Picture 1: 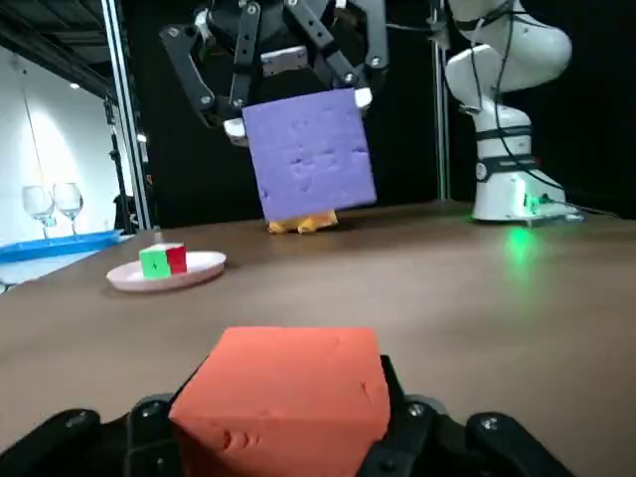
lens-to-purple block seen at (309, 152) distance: 279 mm
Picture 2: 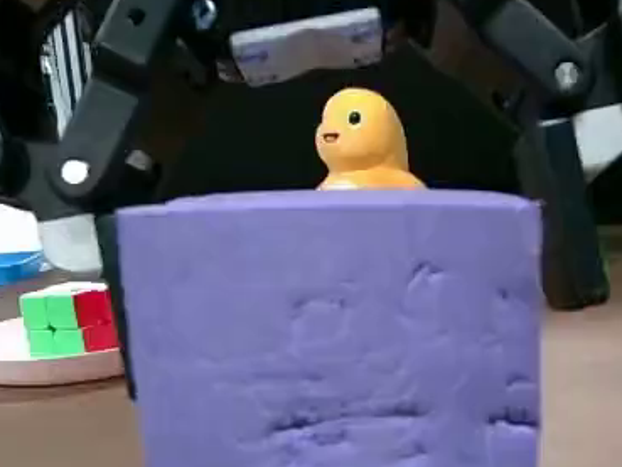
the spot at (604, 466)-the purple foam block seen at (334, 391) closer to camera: the purple foam block seen at (334, 391)
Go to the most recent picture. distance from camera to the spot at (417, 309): 92 mm
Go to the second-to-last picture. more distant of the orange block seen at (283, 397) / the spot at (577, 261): the spot at (577, 261)
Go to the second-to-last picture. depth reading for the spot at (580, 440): 195 mm
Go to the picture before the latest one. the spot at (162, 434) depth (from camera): 93 mm
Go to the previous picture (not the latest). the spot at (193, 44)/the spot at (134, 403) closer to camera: the spot at (134, 403)
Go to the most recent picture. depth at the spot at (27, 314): 484 mm
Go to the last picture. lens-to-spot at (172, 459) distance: 98 mm
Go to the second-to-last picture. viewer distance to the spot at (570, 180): 873 mm
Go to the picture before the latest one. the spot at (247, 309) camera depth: 444 mm
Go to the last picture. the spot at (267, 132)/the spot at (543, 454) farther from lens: the spot at (267, 132)
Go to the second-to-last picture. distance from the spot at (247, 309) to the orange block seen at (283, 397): 345 mm
